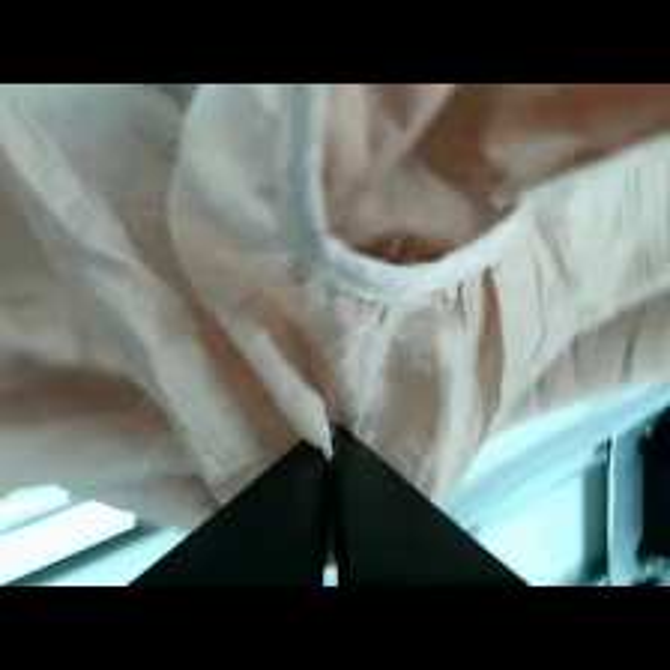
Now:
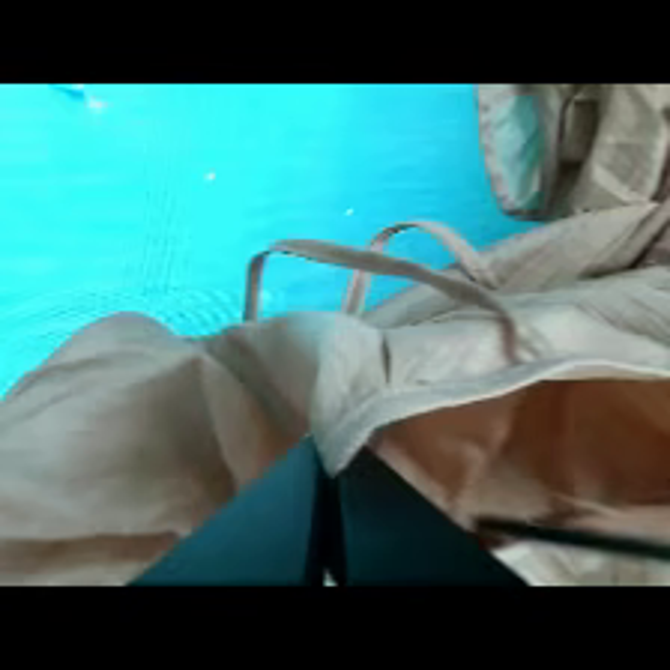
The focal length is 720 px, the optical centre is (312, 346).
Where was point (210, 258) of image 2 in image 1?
out of view
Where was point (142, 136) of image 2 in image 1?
out of view
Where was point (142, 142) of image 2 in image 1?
out of view
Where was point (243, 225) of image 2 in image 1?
out of view
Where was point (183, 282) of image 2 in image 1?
out of view
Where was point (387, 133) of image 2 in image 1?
out of view
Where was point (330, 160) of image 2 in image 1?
out of view
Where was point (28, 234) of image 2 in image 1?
out of view
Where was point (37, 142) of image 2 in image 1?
out of view
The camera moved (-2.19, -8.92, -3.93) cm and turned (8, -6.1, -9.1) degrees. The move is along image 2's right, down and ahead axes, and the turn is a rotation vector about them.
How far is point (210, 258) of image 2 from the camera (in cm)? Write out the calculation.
Match in image 1: out of view, so can't triangulate
Depth by eye ≈ 28.1 cm
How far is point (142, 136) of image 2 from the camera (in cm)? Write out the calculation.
Match in image 1: out of view, so can't triangulate
Depth by eye ≈ 25.8 cm
